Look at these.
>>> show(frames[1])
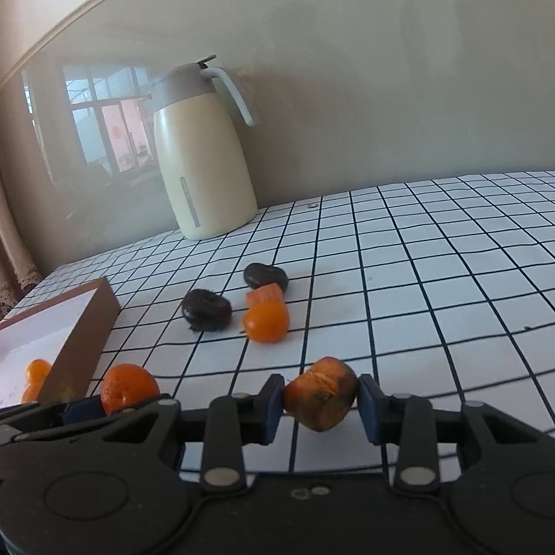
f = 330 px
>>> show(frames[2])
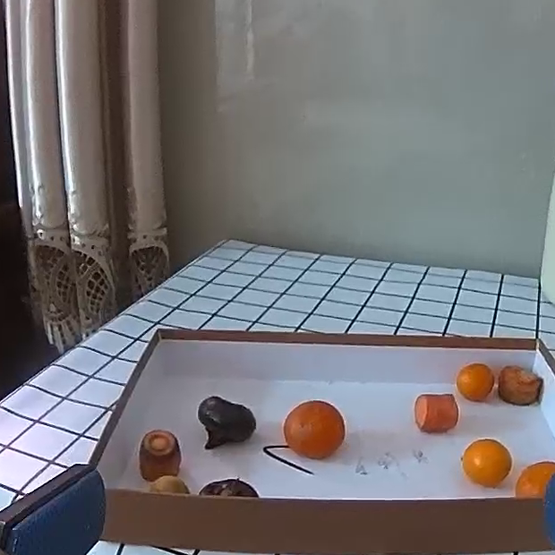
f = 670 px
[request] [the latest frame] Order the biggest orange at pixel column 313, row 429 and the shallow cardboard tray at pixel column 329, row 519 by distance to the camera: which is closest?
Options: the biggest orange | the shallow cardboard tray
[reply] the shallow cardboard tray
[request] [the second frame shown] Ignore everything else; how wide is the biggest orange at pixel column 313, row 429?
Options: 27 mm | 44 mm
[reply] 44 mm
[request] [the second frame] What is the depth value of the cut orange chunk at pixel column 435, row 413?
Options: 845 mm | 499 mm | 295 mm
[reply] 499 mm
